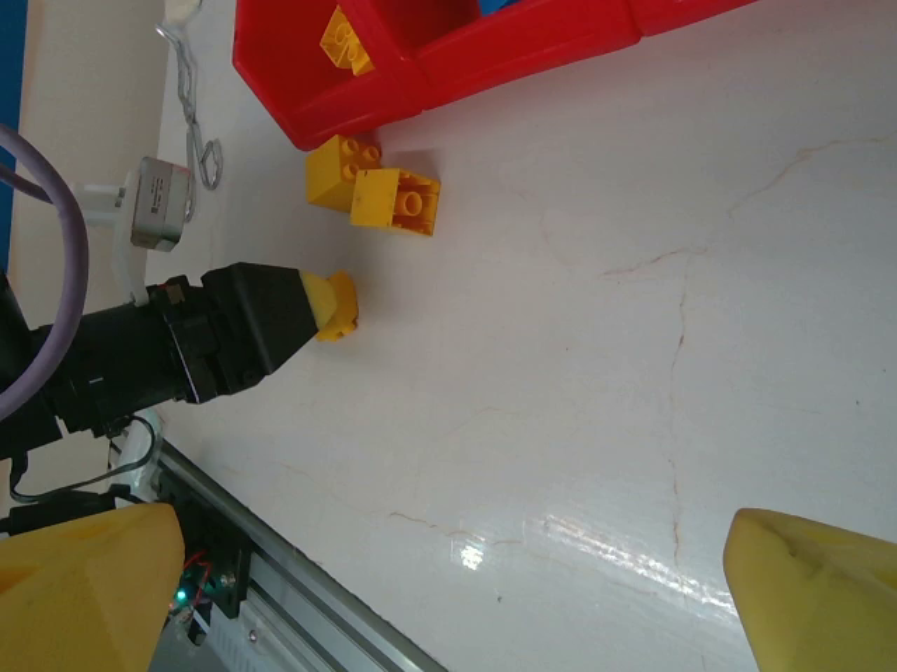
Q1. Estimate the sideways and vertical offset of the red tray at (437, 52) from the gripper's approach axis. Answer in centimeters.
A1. left 0.7 / up 7.6

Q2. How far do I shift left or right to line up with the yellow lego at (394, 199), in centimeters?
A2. left 3.1

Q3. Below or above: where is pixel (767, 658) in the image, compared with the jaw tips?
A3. below

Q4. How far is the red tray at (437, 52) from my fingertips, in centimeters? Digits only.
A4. 22.9

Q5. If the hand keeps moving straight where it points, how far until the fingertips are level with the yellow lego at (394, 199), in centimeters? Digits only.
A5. 22.4

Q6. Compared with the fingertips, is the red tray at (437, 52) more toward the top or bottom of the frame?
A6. top

